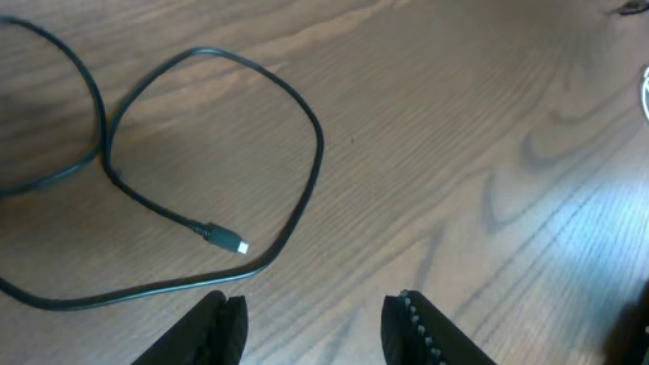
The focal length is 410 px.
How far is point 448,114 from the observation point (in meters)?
0.38

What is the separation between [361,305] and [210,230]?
11.8 centimetres

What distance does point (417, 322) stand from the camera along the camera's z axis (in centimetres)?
8.2

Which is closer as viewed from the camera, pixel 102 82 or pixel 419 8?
pixel 102 82

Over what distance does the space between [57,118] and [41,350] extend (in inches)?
5.27

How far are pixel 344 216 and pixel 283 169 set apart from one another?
0.06 metres

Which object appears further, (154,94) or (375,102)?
(375,102)

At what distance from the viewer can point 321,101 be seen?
331 millimetres

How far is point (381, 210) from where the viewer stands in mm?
324

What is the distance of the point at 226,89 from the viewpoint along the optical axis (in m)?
0.30

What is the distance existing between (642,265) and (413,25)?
34.4cm

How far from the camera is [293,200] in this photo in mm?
297

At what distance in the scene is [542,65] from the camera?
1.534ft

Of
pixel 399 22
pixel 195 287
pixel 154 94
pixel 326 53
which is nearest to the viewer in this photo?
pixel 195 287

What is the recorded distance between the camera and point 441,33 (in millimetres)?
414

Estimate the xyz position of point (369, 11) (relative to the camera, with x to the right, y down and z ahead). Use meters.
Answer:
(0.042, -0.161, 0.382)

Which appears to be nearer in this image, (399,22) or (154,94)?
(154,94)

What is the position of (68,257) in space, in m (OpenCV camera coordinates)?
(-0.146, 0.042, 0.230)

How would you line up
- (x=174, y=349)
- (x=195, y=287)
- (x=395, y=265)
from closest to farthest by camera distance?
1. (x=174, y=349)
2. (x=195, y=287)
3. (x=395, y=265)

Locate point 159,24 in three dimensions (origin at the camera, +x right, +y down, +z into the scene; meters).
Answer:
(-0.121, -0.116, 0.293)

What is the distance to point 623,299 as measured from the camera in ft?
1.33

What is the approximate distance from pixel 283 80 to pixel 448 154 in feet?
0.53

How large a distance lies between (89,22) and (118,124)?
0.08 m
